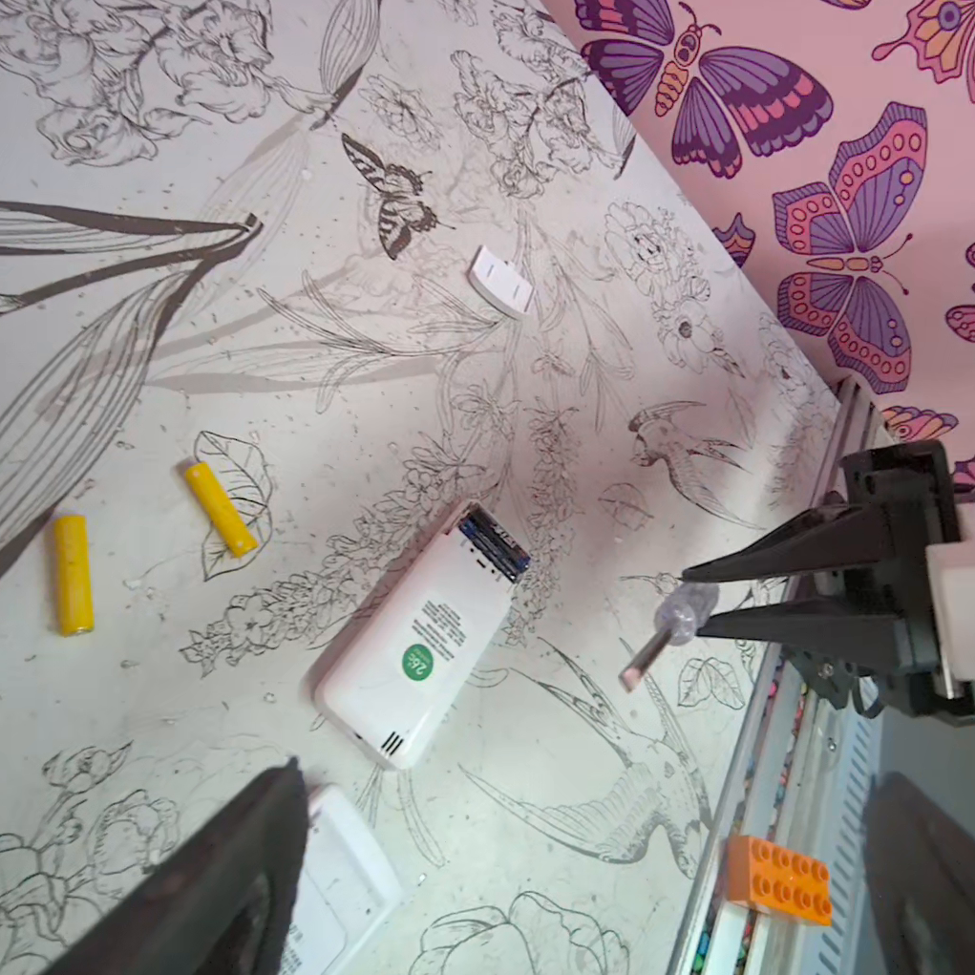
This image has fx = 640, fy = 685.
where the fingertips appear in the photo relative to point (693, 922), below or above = Above.
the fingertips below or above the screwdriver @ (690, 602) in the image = Below.
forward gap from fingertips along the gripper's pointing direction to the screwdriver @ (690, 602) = 14 cm.
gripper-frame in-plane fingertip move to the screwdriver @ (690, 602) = 5 cm right / 8 cm down.
